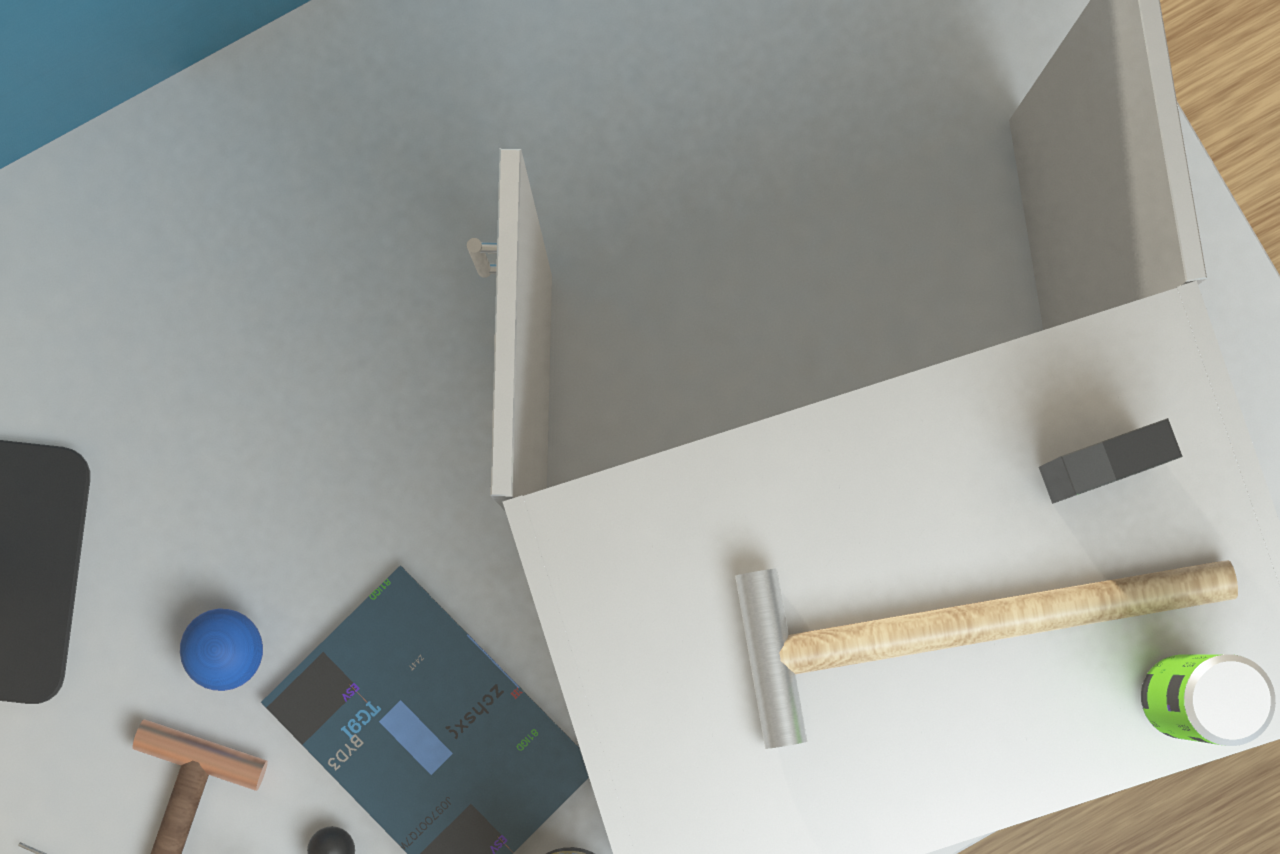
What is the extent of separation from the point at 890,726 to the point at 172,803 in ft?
2.467

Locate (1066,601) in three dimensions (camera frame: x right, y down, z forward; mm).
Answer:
(267, 109, 1528)

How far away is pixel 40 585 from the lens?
207.3 cm

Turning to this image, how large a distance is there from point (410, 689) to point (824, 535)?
61.2cm

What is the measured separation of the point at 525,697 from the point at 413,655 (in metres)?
0.101

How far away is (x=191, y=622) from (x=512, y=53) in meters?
0.562

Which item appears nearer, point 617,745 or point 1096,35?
point 617,745

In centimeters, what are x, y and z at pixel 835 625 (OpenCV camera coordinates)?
(12.4, 12.6, 155.1)

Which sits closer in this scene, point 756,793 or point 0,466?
point 756,793

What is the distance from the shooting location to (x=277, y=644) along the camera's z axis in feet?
6.818

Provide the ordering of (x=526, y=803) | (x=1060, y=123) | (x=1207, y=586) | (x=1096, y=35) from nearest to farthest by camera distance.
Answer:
(x=1207, y=586) < (x=1096, y=35) < (x=1060, y=123) < (x=526, y=803)

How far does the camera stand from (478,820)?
2050 mm

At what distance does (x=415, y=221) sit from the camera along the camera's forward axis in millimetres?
2112

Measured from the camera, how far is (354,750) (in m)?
2.056

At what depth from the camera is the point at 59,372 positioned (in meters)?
2.100

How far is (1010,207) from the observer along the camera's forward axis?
2.112 m

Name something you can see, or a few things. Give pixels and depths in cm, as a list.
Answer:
- hammer (192,776): 204.2 cm

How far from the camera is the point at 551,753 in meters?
2.055
